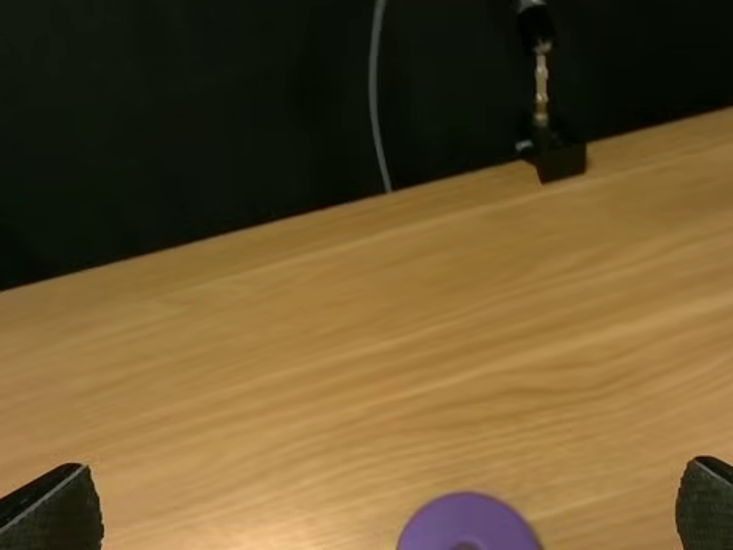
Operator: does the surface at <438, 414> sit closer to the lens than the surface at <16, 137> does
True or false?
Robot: True
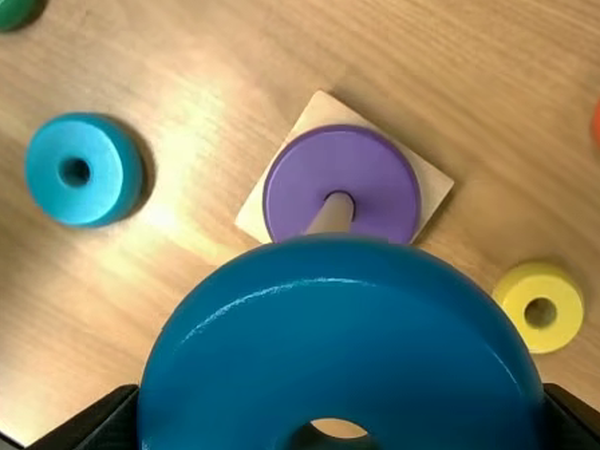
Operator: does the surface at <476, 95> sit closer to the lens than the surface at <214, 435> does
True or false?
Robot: False
